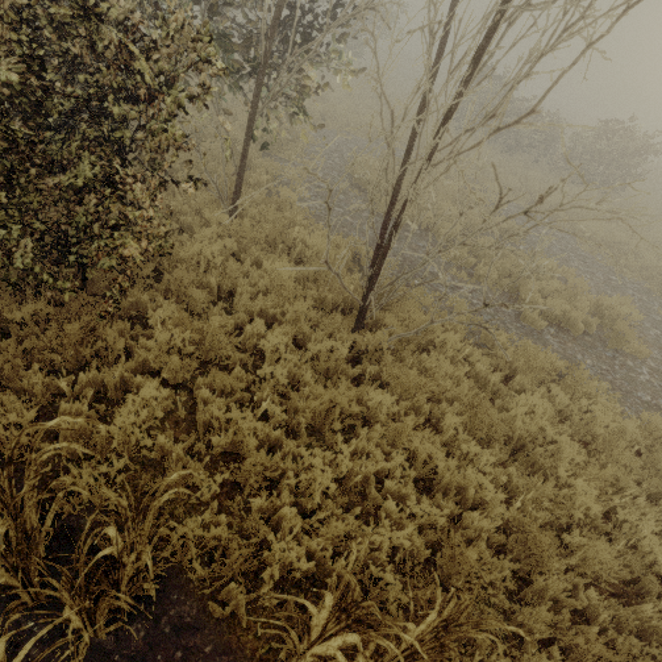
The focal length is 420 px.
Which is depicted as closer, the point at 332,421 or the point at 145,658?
the point at 145,658

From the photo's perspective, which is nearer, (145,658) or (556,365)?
(145,658)

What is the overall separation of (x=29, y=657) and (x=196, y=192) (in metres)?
7.94

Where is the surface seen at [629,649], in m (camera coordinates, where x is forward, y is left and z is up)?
(4.23, -2.96, -3.19)

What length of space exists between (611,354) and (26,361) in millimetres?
11011

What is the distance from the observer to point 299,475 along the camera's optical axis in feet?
15.0

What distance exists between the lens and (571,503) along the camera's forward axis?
5209mm

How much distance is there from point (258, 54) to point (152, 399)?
657cm

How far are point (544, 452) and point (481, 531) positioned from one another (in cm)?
200

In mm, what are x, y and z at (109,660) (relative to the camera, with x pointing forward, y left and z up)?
(2973, 1705, -2537)

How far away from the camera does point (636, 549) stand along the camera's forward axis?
5.42 meters

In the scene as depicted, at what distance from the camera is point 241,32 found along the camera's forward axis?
26.7 ft

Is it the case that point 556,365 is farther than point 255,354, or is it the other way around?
point 556,365

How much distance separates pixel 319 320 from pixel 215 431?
2.87m

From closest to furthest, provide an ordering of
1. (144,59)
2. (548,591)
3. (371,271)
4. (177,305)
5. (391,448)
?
1. (144,59)
2. (548,591)
3. (391,448)
4. (177,305)
5. (371,271)

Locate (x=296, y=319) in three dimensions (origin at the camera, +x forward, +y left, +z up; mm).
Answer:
(7142, 605, 180)

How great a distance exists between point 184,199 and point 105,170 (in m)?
4.38

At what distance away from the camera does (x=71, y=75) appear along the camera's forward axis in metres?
4.06

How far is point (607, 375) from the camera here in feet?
29.5

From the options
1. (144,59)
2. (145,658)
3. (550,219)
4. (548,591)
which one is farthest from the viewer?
(550,219)

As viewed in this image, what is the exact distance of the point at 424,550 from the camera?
4173mm

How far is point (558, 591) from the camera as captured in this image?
4321mm

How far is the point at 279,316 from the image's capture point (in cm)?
660
